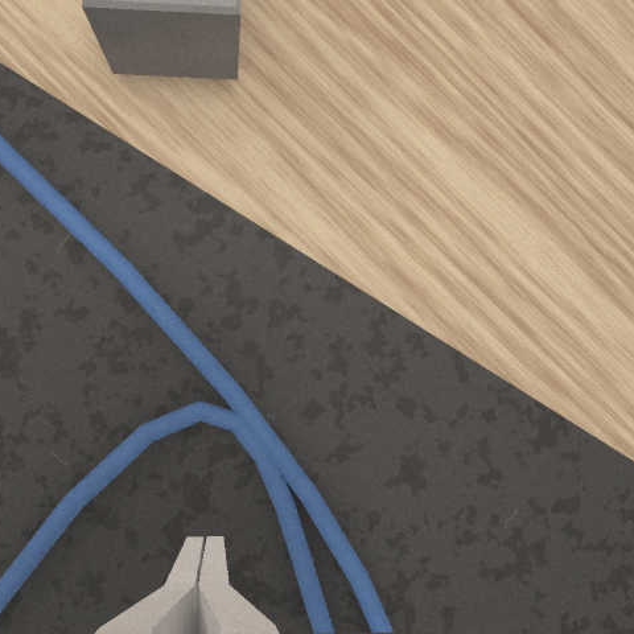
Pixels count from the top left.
How far do the fingertips need to slide left or right to match up with the spot at (x=106, y=441) in centimetres?
Should be 3.4 centimeters left.

You're trying to reach the spot at (x=159, y=367). Move left or right?
Hmm, left.

Going 3 centimeters along the direction the fingers point: short of the spot at (x=106, y=441) still?
Yes

